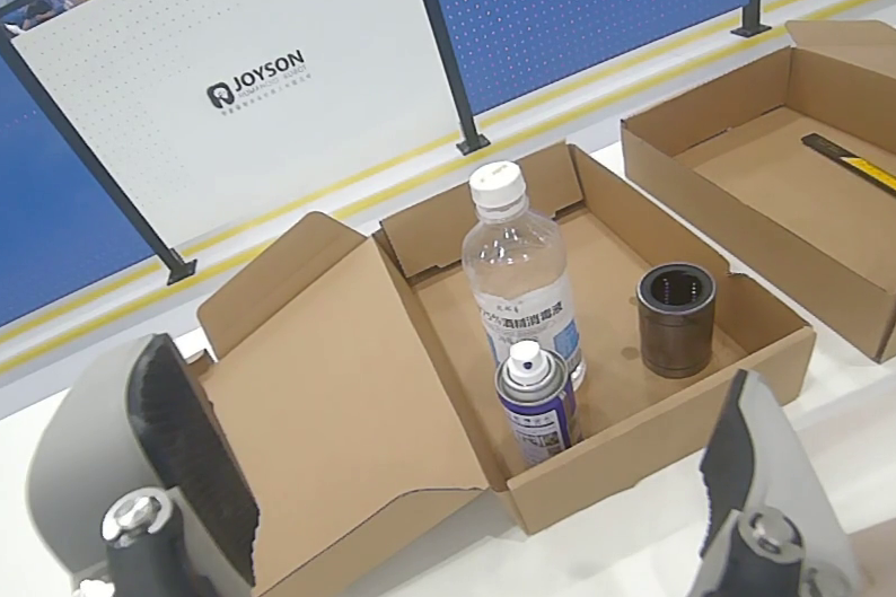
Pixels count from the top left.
Please estimate the real-world length of the dark bushing, taking its longest visible dimension. No need to be exact. Answer in a sentence.

The real-world length of the dark bushing comes to approximately 82 millimetres.

Does the dark bushing measure less than 30 millimetres from side to side? (Y/N)

N

Please estimate how far the dark bushing @ (x=677, y=314) lies from the small blue spray can @ (x=537, y=402). No need to be exact. Answer in a sentence.

The 3D distance between the dark bushing and the small blue spray can comes to 119 millimetres.

Estimate the distance from the camera to the small blue spray can. No need to be exact. Answer in a sentence.

From the lens, the small blue spray can is about 304 millimetres away.

